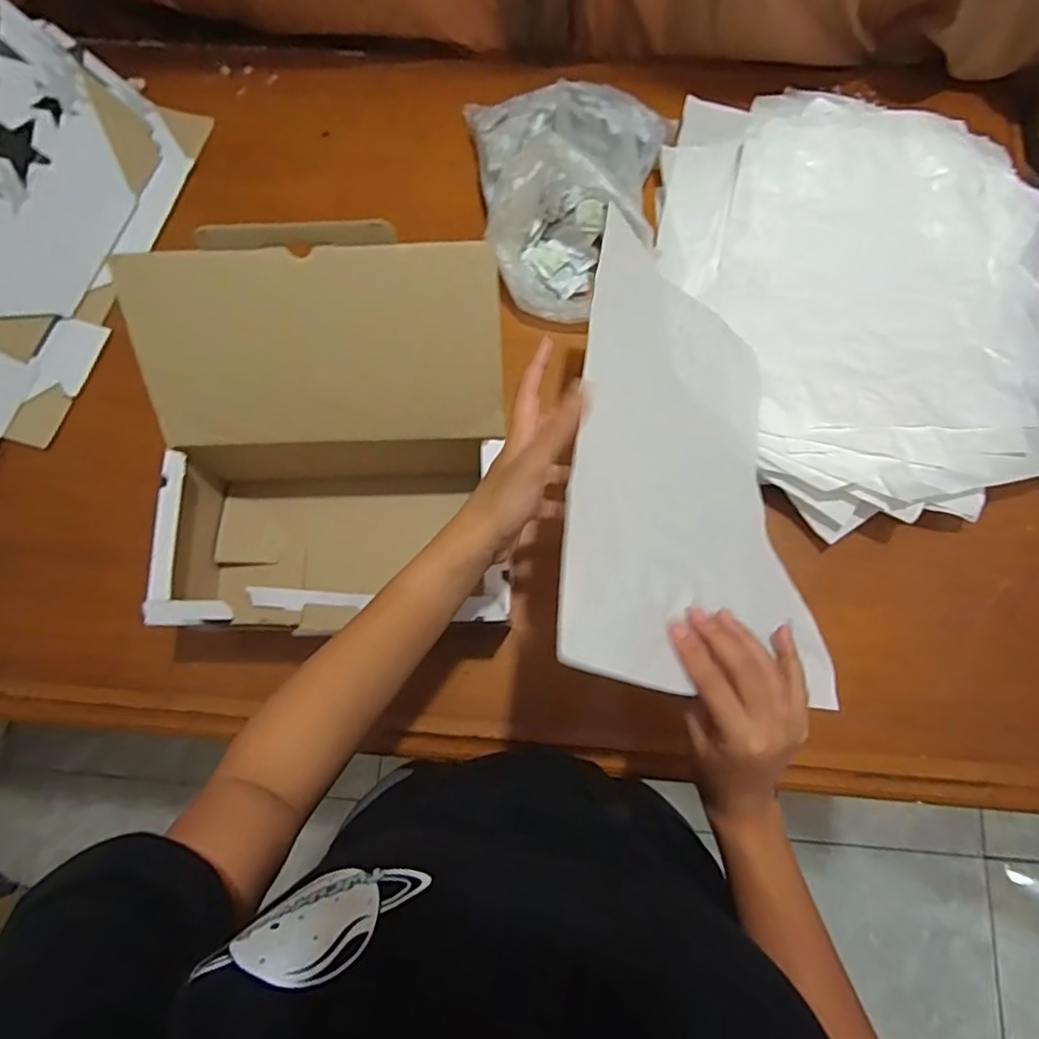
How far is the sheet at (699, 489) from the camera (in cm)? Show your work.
Edge pixels: (614, 205), (576, 668)
Physical span ~ 32.7 cm
Span in pixels = sqrt((614 - 576)**2 + (668 - 205)**2) = 465 px
Focal length ~ 600 px
Distance = focal length * physical span / span in pixels = 600 * 32.7 / 465 = 42.2 cm
